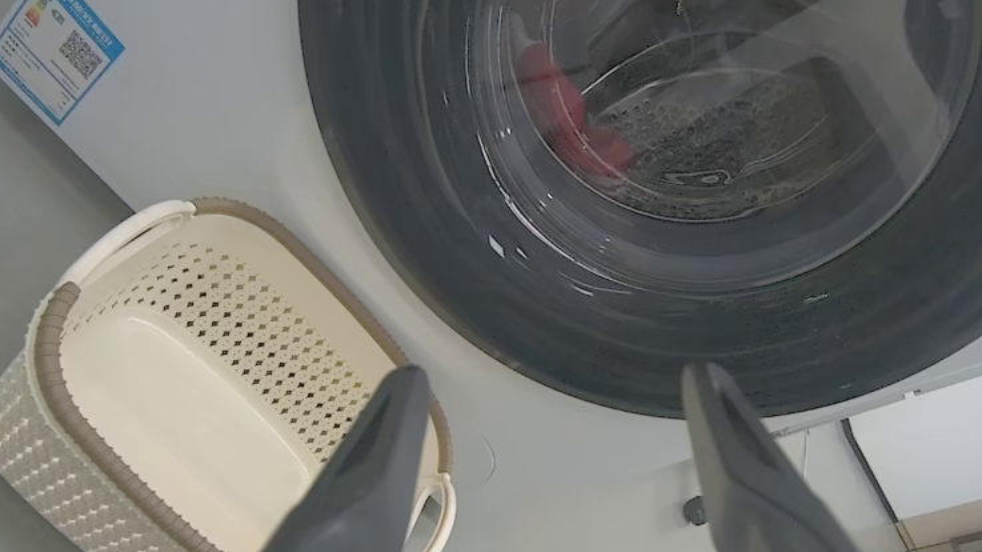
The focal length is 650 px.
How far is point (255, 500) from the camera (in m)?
0.486
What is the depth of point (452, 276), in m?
0.442
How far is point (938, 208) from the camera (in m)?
0.388
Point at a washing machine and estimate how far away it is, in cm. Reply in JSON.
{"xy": [837, 98], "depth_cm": 40.0}
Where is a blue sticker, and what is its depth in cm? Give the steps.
Pixel: (55, 51)
Edge pixels: (16, 11), (96, 80)
Size in pixels = √((96 - 16)² + (80 - 11)²) = 106 px
Real size ≈ 6.4 cm
Depth = focal length × real size / size in pixels = 650 × 6.4 / 106 = 39.2 cm
